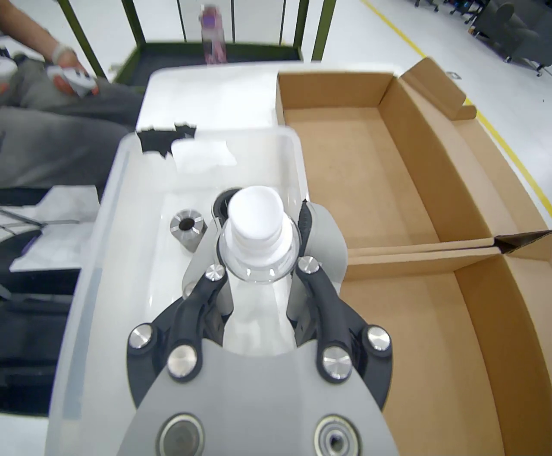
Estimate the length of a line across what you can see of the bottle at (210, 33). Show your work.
Physical size ≈ 7.1 cm
Opposite edges: (201, 35), (223, 32)
Size in the image = √((223 − 201)² + (35 − 32)²) = 22 px
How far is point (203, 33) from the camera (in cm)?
62.1
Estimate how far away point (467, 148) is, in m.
0.376
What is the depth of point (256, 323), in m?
0.236
